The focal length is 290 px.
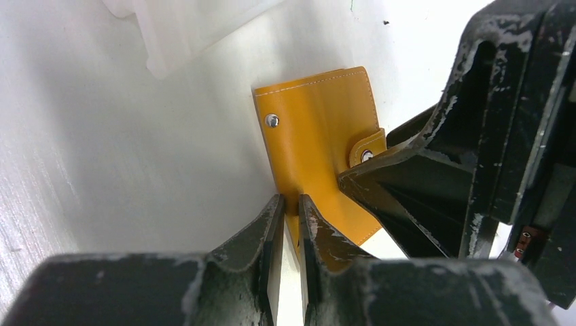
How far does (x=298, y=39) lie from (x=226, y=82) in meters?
0.049

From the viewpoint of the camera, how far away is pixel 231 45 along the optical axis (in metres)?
0.126

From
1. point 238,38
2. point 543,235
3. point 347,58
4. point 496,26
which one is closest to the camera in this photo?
point 496,26

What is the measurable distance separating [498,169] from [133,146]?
115 mm

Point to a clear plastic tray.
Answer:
[190,34]

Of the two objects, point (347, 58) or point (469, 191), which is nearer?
point (469, 191)

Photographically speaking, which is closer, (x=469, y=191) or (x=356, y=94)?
(x=469, y=191)

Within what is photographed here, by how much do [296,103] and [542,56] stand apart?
0.314 ft

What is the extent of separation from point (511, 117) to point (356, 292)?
0.065 meters

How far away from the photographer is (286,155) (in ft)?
0.462

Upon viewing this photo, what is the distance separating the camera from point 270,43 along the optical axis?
13.8 cm

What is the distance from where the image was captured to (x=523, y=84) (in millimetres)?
65

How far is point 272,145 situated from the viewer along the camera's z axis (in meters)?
0.139

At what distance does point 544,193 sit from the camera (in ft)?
0.272

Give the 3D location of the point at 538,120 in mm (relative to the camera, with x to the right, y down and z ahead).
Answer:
(57, -10, 67)

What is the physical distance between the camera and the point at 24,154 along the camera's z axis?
0.281ft

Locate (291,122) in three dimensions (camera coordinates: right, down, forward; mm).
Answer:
(0, -20, 140)

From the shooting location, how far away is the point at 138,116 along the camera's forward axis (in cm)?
10.5
